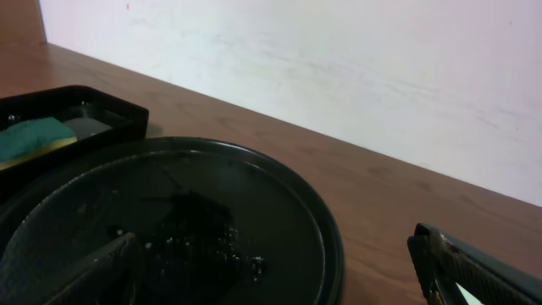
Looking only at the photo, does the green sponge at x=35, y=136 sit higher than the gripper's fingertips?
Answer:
yes
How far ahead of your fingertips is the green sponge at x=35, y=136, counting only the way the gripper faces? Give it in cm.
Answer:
26.5 cm
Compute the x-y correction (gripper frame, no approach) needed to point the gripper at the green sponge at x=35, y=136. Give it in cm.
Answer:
31.5 cm to the left / 6.2 cm down
